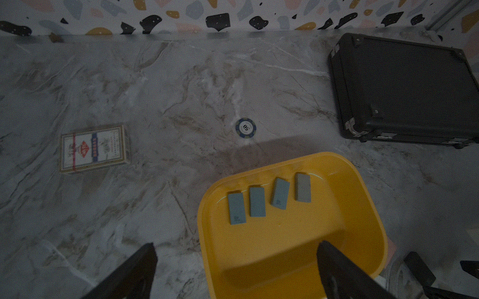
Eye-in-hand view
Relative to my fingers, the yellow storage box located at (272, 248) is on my right.
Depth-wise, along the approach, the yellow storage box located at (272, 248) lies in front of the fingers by 11.2cm.
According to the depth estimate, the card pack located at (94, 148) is 26.0cm from the camera.
